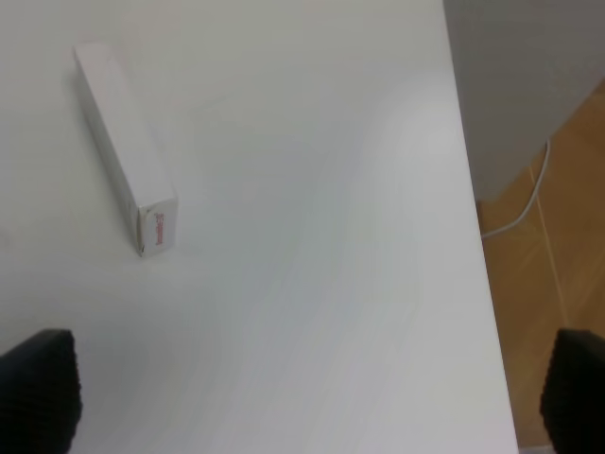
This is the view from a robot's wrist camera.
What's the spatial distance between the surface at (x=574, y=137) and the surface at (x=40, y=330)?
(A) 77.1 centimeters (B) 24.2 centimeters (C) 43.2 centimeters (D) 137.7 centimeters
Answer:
(D) 137.7 centimeters
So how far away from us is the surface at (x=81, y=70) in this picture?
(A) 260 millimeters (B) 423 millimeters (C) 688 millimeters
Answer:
(B) 423 millimeters
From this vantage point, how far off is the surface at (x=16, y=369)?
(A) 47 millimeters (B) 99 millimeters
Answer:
(B) 99 millimeters
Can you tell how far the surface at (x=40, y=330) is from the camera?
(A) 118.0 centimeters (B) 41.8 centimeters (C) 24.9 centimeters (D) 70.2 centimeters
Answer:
(B) 41.8 centimeters
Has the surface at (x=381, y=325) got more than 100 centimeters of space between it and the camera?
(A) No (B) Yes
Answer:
(A) No
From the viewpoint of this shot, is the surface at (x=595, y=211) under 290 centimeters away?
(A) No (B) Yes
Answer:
(B) Yes
